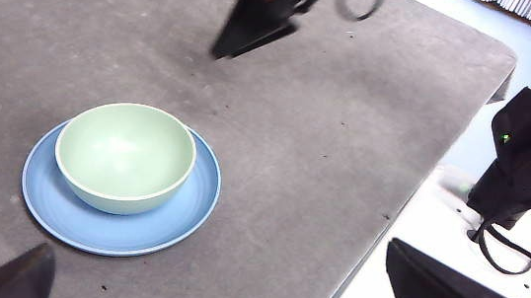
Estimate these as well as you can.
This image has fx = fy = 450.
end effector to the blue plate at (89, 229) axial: 28.0 centimetres
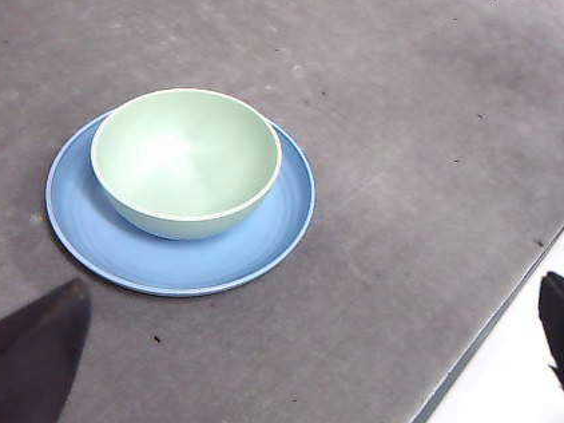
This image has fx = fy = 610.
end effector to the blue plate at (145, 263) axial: 27.8 centimetres
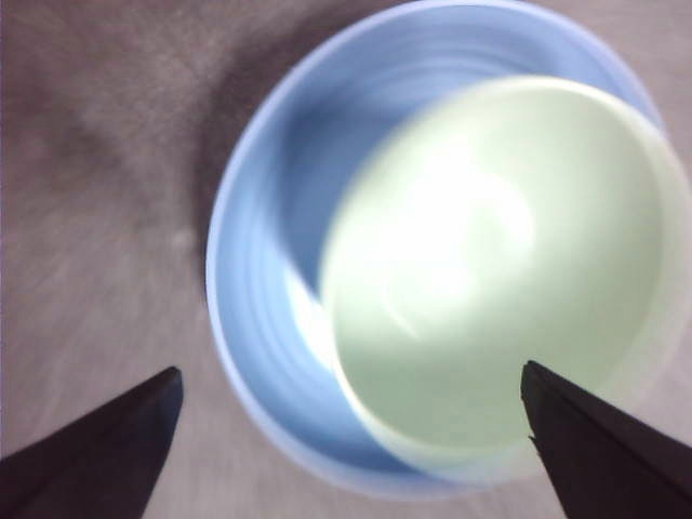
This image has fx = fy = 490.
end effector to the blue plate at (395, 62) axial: 10.6 centimetres
